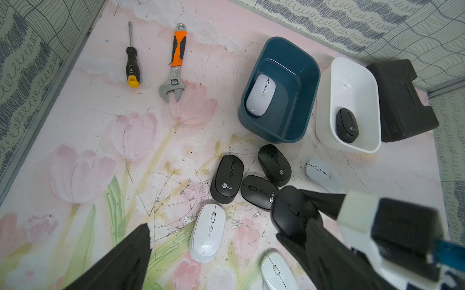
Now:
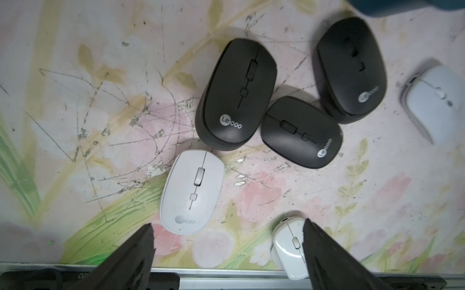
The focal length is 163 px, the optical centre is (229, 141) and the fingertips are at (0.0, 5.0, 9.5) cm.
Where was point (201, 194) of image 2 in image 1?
[214, 227]
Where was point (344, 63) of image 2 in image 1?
[269, 159]
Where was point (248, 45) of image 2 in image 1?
[230, 156]
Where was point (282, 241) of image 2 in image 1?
[267, 270]
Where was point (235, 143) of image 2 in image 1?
[229, 196]
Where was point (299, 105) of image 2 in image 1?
[256, 178]
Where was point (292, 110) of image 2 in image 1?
[253, 180]
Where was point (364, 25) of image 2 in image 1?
[273, 146]
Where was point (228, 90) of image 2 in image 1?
[224, 173]
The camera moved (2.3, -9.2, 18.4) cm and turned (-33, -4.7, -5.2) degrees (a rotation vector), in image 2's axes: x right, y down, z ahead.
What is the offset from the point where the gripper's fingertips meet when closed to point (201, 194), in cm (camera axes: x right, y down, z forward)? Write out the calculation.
Match in image 1: (214, 227)
Lens distortion: small
Without the rotation = (214, 227) rotated by (33, 4.7, 5.2) degrees = (226, 125)
Disparity in y = 125 - 194 = -69 px
Pixels from centre = 125 - 141 = -16 px
Depth = (focal length * move down - pixels from centre * move ahead) / disparity = (163 * (-9.2) - (-16) * 18.4) / (-69) = (-1499.6 - (-294.4)) / (-69) = -1205.2 / (-69) = 17.5 cm
Right of the camera ~ -3.0 cm
Down from the camera ~ 5.3 cm
Offset = (right, down, depth) - fingertips = (-3.0, 5.3, 17.5) - (0.0, 5.0, 9.5) = (-3.0, 0.3, 8.0) cm
Would closing now pinch that exact spot? no
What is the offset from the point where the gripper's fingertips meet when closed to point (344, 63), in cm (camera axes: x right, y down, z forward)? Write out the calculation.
Match in image 1: (269, 159)
Lens distortion: small
Without the rotation = (269, 159) rotated by (33, 4.7, 5.2) degrees = (292, 63)
Disparity in x = 292 - 344 = -52 px
Pixels from centre = 292 - 229 = 63 px
Depth = (focal length * move right - pixels from centre * move ahead) / disparity = (163 * 2.3 - 63 * 18.4) / (-52) = (374.9 - 1159.2) / (-52) = -784.3 / (-52) = 15.1 cm
Right of the camera ~ 10.8 cm
Down from the camera ~ -6.7 cm
Offset = (right, down, depth) - fingertips = (10.8, -6.7, 15.1) - (0.0, 5.0, 9.5) = (10.8, -11.7, 5.6) cm
Would closing now pinch that exact spot? no
